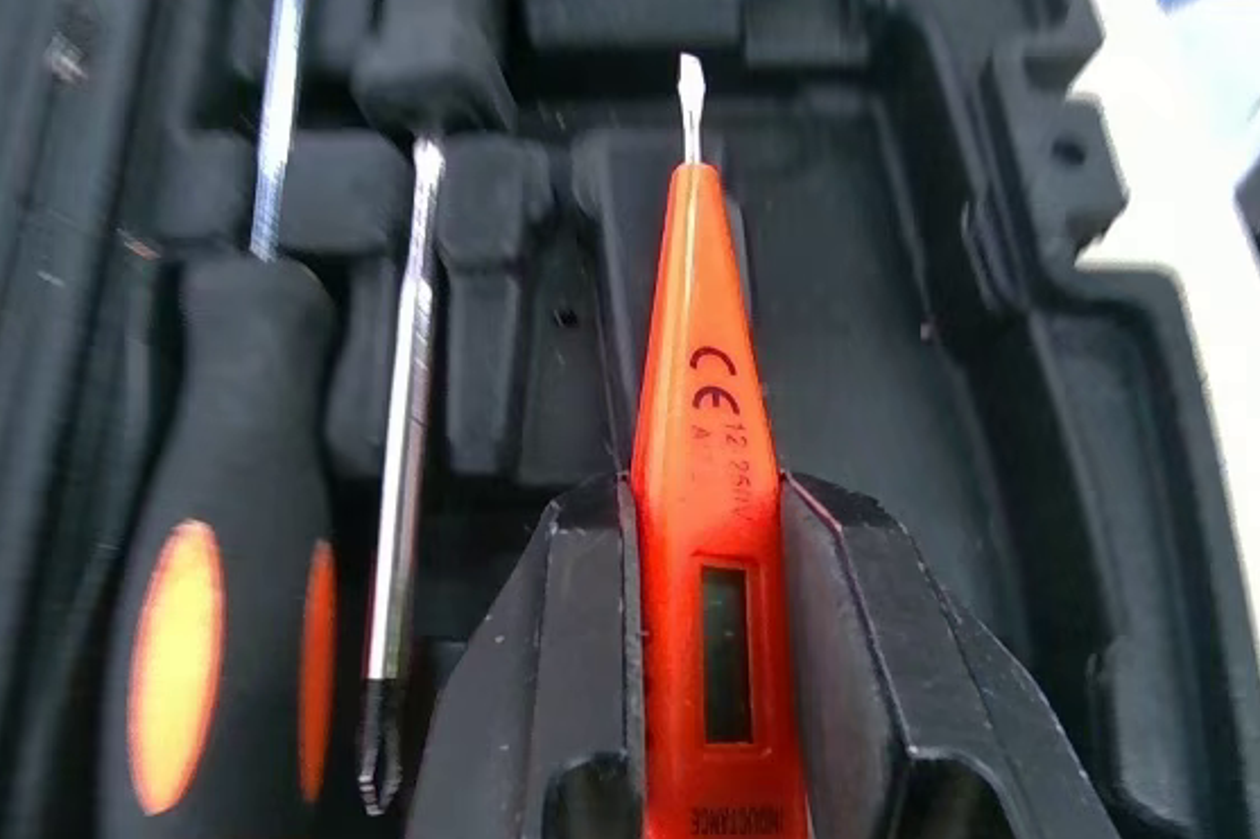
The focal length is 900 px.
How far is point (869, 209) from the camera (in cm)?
14.2
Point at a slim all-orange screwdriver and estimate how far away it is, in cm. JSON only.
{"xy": [706, 546], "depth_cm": 9.0}
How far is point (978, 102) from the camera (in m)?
0.128
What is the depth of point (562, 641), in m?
0.067
